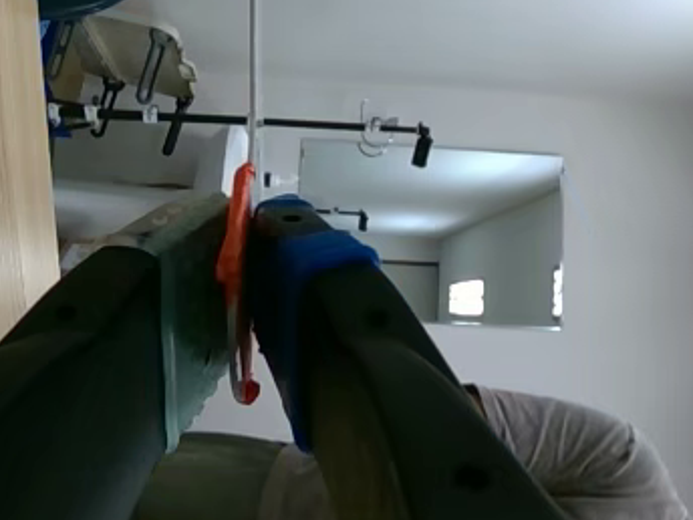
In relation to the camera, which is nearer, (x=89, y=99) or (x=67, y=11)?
(x=67, y=11)

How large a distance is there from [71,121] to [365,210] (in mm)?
1334

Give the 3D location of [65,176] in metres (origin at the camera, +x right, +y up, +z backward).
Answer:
(-0.887, 0.264, -2.437)

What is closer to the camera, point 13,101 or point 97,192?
point 13,101

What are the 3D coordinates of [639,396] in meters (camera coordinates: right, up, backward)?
(0.945, -0.436, -2.610)

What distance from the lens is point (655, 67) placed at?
237.4 centimetres

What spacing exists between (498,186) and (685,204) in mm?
618

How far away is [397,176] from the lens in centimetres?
277.2

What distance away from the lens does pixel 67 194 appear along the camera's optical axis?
2267 millimetres

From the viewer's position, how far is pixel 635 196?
265.3 centimetres

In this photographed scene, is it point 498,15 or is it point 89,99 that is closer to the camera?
point 498,15

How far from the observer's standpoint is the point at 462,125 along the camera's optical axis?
2.654m

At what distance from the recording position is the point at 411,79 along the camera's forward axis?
2581mm

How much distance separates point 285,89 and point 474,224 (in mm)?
883

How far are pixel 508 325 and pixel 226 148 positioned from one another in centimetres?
111.2

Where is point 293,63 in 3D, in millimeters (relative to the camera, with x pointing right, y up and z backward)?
(-173, 635, -2499)

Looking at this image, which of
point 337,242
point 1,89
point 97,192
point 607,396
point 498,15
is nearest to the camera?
point 337,242

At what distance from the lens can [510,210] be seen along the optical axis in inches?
114.30

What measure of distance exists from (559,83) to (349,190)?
81.5 cm

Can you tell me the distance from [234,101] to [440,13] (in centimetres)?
81.5

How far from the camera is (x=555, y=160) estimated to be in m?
2.653

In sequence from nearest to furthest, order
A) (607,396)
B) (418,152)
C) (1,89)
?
(1,89), (418,152), (607,396)

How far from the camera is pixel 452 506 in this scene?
6.4 centimetres
